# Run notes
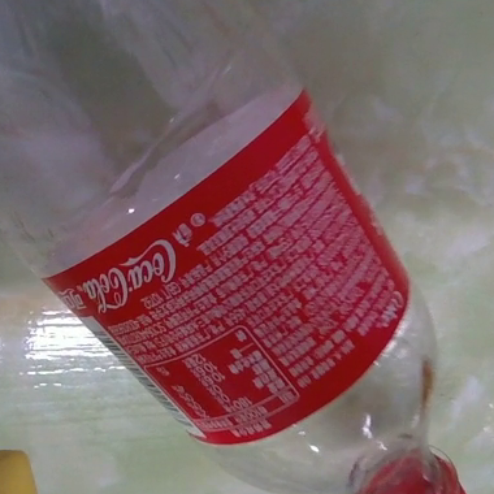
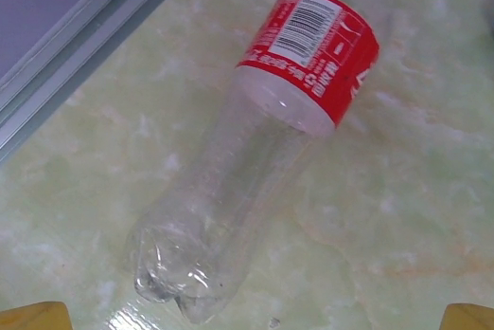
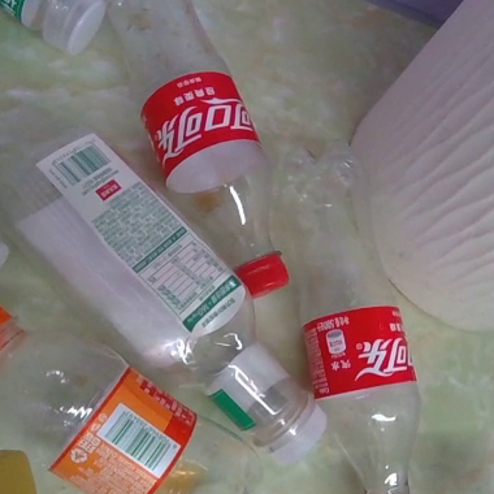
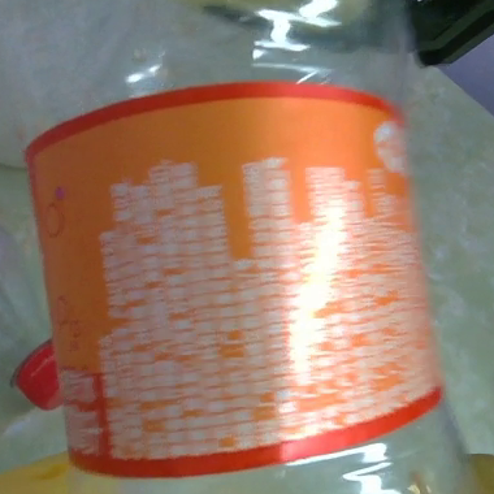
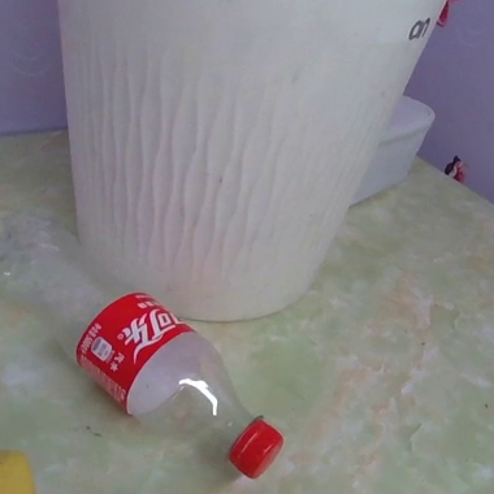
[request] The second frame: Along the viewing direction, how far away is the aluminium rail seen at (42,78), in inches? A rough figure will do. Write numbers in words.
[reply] ten inches
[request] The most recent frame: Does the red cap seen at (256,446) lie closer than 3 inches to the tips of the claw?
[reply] no
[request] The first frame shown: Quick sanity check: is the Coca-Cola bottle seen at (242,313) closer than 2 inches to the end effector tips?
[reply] yes
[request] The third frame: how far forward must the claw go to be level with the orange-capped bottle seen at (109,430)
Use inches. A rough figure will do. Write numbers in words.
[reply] three inches
